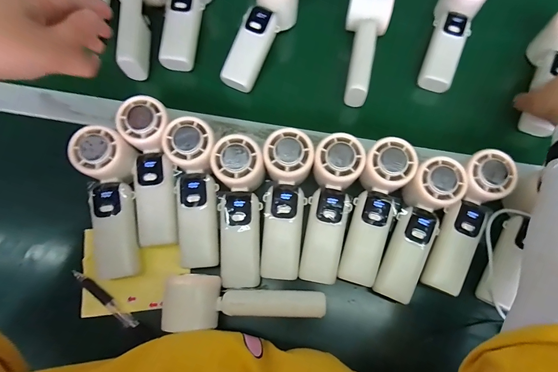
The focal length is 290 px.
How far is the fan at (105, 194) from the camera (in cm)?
32.6
